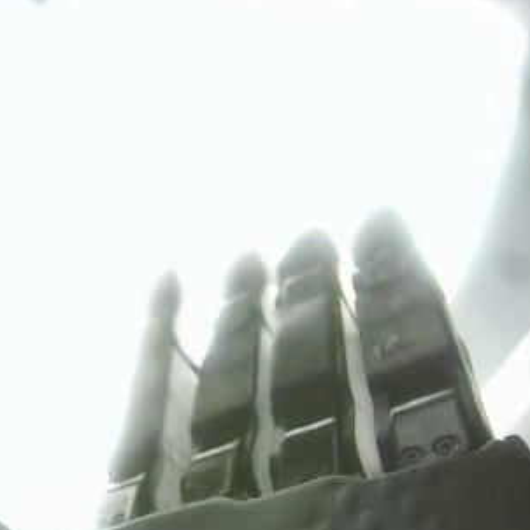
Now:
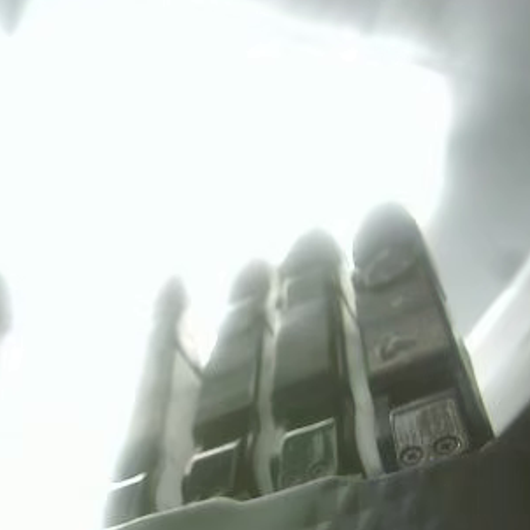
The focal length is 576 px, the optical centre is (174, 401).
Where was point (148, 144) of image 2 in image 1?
[185, 107]
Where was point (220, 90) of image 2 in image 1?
[262, 41]
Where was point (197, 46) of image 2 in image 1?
out of view
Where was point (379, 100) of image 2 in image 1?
[442, 41]
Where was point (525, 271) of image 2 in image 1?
out of view
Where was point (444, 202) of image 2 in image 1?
[518, 155]
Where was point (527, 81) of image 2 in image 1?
out of view
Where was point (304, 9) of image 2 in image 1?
out of view
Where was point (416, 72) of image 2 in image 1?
[485, 5]
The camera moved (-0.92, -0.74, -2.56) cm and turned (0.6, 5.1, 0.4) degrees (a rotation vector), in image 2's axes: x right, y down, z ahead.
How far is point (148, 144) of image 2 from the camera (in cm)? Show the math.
Same point in image 1: (185, 107)
Lens distortion: small
Without the rotation = (185, 107) rotated by (-0.6, -5.1, -0.4) degrees = (132, 114)
Disparity in y = 114 - 144 = -30 px
Pixels from centre = 114 - 401 = -287 px
Depth = (focal length * move down - pixels from centre * move ahead) / disparity = (576 * (-0.74) - (-287) * (-2.56)) / (-30) = (-426.24 - 734.72) / (-30) = -1160.96 / (-30) = 38.7 cm
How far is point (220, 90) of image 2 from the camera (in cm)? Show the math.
Same point in image 1: (262, 41)
Lens distortion: small
Without the rotation = (262, 41) rotated by (-0.6, -5.1, -0.4) degrees = (207, 52)
Disparity in y = 52 - 90 = -38 px
Pixels from centre = 52 - 401 = -349 px
Depth = (focal length * move down - pixels from centre * move ahead) / disparity = (576 * (-0.74) - (-349) * (-2.56)) / (-38) = (-426.24 - 893.44) / (-38) = -1319.68 / (-38) = 34.7 cm
